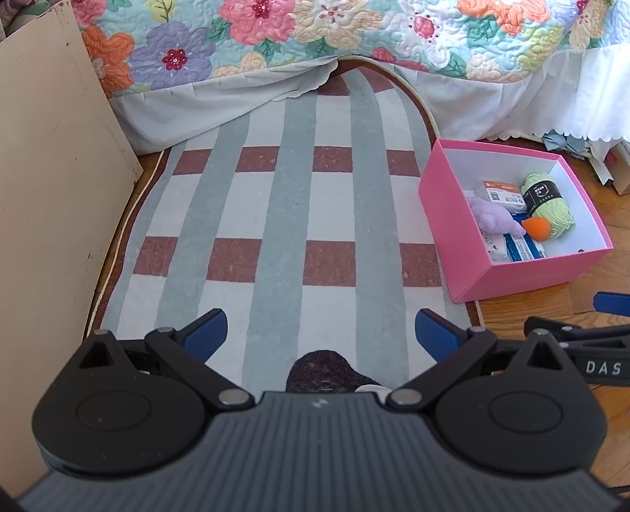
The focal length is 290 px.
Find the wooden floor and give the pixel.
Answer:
[528,310]

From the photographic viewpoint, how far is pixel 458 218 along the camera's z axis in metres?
0.330

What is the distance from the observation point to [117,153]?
416 mm

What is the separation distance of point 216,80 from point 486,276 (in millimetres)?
550

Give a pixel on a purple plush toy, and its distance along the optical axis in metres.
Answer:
(496, 217), 0.349 metres

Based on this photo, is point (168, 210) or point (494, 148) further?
point (168, 210)

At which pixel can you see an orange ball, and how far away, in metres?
(537, 228), 0.372 metres

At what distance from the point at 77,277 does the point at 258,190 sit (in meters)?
0.325

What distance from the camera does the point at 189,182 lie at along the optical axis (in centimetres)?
48.1

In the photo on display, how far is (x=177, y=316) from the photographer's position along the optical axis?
353 millimetres

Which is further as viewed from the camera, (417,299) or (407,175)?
(407,175)

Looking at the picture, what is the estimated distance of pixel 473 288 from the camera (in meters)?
0.315

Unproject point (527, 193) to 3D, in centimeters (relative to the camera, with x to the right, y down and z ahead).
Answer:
(36.9, -8.8, 42.0)

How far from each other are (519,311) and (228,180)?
1.678ft

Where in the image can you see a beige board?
[51,157]

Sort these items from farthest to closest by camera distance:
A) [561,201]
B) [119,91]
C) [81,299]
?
[119,91] → [561,201] → [81,299]

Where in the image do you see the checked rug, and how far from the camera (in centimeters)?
(275, 220), 43.3 centimeters

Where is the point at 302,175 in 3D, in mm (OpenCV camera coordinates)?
(-26, -114, 483)

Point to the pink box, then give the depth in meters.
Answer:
[523, 271], 0.289 meters

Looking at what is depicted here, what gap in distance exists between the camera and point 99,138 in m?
0.359

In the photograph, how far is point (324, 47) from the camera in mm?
449

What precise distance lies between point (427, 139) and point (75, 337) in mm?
687

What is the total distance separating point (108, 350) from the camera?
7.0 centimetres
